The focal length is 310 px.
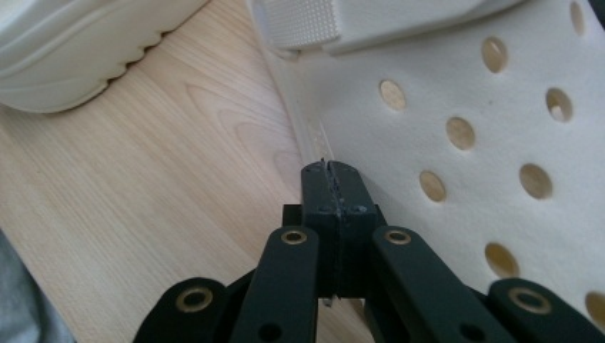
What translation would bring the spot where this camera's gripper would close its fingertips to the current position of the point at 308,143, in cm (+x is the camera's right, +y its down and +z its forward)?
(-0.6, -1.9, 3.2)

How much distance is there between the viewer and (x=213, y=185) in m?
0.162

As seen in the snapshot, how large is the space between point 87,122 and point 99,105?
0.042 feet

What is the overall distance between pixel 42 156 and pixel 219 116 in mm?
110

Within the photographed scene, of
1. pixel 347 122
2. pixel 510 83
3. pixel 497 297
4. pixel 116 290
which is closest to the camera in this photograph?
pixel 497 297

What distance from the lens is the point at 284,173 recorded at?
159 millimetres

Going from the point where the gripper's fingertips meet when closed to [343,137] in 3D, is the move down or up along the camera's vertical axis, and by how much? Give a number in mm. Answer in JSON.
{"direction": "up", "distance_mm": 20}

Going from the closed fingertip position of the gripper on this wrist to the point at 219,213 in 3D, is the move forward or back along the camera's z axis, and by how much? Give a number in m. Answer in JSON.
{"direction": "forward", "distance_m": 0.043}

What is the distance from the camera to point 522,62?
102 mm

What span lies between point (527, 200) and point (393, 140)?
49 millimetres

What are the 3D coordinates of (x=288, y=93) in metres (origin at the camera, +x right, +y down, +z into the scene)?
(-0.006, -0.037, 0.150)

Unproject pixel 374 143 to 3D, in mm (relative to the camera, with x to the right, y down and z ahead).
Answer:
(28, -11, 122)

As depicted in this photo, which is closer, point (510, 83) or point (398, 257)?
point (398, 257)

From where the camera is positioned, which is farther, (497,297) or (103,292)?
(103,292)

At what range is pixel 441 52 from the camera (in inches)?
4.37

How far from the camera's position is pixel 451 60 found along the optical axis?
0.110 m

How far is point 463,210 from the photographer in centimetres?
11.2

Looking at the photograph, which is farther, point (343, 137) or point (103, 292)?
point (103, 292)

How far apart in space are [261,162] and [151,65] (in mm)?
107

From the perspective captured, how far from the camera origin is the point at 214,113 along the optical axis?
0.588ft

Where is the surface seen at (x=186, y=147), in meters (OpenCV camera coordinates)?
(-0.065, -0.013, 0.173)

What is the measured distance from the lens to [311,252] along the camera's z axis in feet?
0.222

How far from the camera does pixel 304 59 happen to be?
0.134 m

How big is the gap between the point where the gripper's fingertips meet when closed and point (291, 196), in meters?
0.044

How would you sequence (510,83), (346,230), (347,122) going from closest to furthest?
1. (346,230)
2. (510,83)
3. (347,122)

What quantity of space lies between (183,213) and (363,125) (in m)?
0.100

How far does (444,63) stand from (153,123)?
157mm
